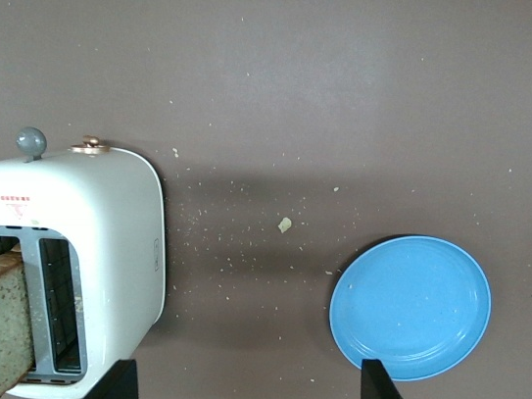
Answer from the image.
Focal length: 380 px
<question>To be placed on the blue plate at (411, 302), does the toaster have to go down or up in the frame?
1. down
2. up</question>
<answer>1. down</answer>
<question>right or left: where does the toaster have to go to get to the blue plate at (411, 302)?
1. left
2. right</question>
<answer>2. right</answer>
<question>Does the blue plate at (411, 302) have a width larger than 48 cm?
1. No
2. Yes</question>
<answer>1. No</answer>
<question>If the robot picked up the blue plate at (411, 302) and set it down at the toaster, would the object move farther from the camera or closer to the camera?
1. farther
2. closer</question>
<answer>2. closer</answer>
